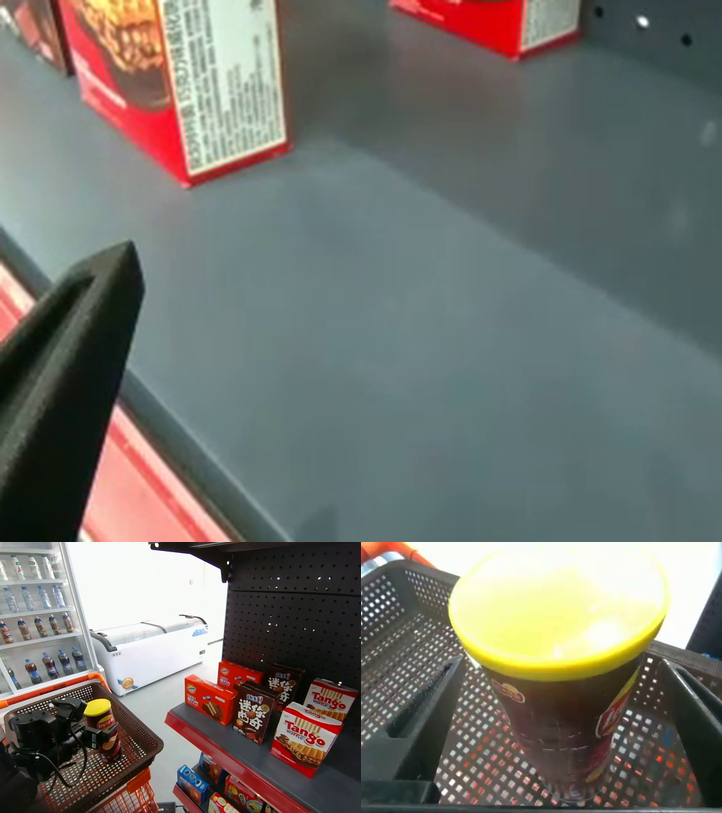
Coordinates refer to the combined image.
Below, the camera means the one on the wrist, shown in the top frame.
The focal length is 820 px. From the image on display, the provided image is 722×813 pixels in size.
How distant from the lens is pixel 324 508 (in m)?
0.22

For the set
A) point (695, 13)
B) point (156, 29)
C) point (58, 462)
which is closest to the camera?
point (58, 462)

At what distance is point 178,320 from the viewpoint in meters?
0.28

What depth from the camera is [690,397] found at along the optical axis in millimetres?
245

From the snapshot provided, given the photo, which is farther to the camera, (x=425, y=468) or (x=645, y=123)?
(x=645, y=123)

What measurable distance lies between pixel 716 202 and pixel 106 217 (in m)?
0.24

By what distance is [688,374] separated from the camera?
0.824ft

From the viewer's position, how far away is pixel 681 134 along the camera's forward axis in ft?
1.19

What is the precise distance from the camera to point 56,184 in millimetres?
341

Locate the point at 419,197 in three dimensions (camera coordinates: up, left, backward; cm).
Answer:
(2.9, -2.4, -32.9)

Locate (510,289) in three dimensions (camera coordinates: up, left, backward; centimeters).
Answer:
(-0.7, -5.2, -28.4)

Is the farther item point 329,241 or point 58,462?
point 329,241

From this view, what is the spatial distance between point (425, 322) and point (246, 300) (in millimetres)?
61

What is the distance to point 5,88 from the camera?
0.41 m

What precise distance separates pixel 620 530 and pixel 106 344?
0.15m

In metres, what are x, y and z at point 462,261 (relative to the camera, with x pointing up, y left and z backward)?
(0.003, -0.037, -0.296)

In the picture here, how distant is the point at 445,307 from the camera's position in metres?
0.28

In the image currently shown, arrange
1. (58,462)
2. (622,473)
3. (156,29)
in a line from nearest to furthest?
(58,462), (622,473), (156,29)

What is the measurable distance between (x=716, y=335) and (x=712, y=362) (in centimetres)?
1.3

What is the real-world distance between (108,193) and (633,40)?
0.887 feet

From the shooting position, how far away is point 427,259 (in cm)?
29.7
